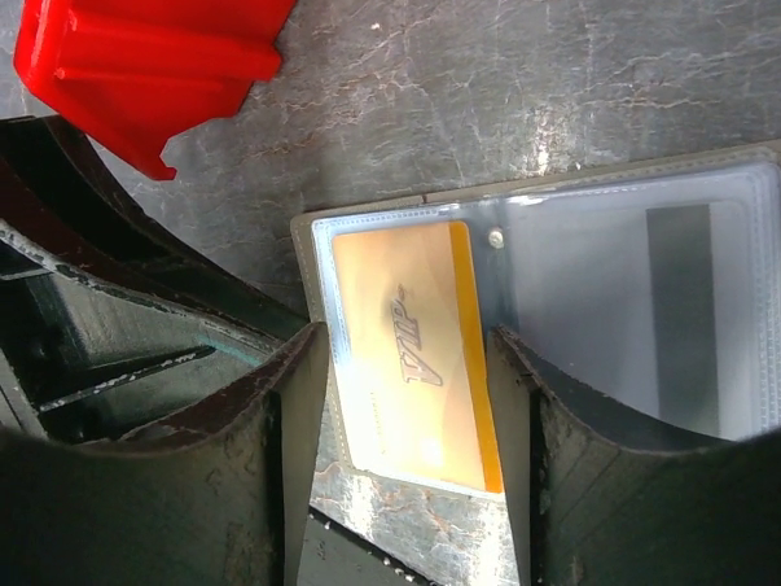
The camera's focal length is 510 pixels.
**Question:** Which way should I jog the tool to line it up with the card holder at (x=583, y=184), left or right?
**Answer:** right

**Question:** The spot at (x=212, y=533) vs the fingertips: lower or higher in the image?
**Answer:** lower

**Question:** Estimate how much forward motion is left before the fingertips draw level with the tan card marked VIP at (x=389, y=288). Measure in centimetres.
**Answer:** about 2.1 centimetres

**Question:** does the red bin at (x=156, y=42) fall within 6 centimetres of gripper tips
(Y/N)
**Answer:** N

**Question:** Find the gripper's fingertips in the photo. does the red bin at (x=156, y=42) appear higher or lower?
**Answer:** higher

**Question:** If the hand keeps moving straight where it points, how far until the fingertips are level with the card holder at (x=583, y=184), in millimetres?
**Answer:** about 22 millimetres

